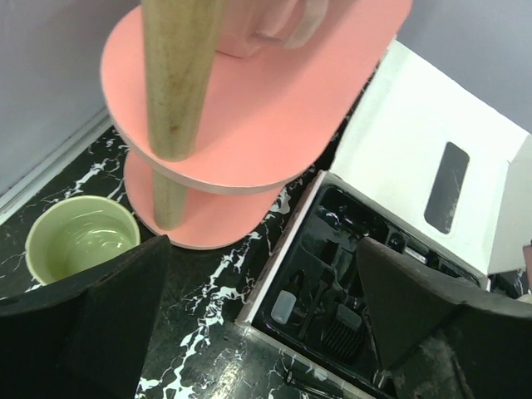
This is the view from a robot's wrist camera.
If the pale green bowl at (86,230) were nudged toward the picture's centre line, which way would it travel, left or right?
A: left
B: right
B

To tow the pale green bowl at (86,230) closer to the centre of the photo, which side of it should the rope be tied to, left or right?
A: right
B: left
A

